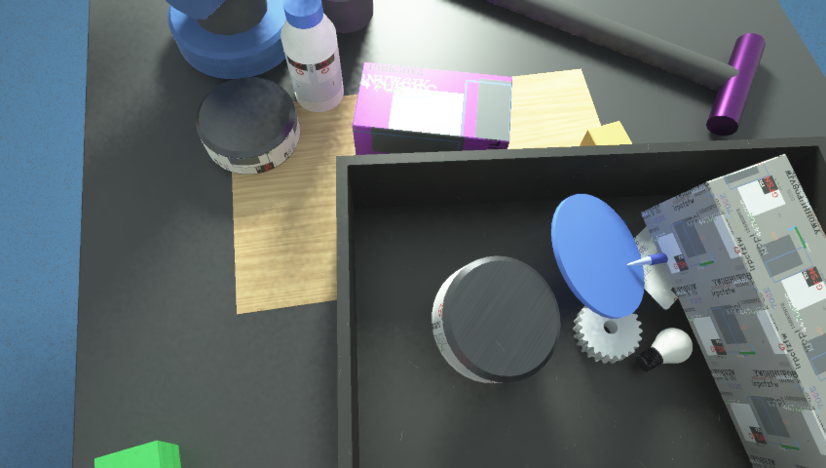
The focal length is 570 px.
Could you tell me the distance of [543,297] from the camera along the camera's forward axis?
0.393 m

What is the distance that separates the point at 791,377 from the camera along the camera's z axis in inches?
13.75

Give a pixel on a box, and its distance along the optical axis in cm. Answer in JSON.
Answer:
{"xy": [430, 110], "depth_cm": 45.6}

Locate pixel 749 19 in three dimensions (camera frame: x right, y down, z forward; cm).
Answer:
(35.1, -22.3, 59.7)

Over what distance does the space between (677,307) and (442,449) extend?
0.220 m

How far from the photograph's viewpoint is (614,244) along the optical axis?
425mm

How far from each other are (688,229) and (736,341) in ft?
0.265

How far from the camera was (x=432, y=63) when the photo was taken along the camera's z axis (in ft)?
1.849

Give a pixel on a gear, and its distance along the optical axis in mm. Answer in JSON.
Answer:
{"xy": [606, 341], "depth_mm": 432}

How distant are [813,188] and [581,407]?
0.252 meters

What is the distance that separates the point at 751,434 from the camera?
40.0 centimetres

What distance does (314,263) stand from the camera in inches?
18.64

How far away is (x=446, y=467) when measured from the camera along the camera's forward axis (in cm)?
40.8

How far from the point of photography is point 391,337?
1.464 ft

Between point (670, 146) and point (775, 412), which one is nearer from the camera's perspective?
point (775, 412)

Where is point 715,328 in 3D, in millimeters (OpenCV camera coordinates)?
(211, 66, 400)

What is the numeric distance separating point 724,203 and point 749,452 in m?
0.186

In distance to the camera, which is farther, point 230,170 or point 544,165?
point 230,170
